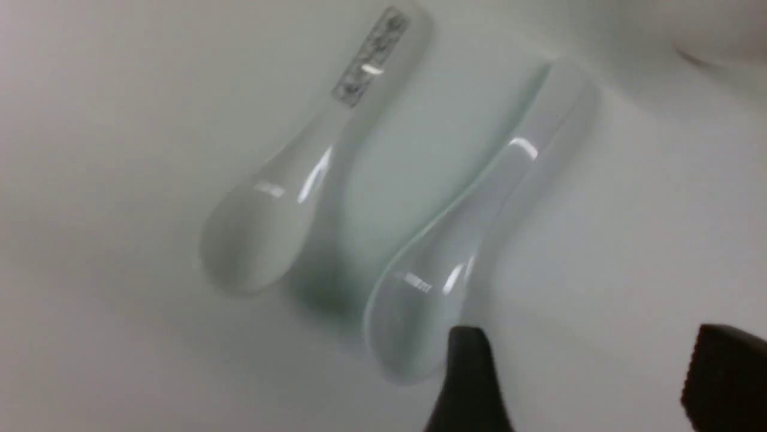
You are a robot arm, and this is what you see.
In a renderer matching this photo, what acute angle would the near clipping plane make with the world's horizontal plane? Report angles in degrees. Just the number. 6
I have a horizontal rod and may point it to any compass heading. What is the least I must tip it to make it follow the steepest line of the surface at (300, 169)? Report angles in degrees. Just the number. 1
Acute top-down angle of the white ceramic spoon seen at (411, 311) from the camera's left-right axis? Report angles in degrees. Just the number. 61
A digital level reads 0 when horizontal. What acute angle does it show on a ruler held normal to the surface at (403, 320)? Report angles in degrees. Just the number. 89
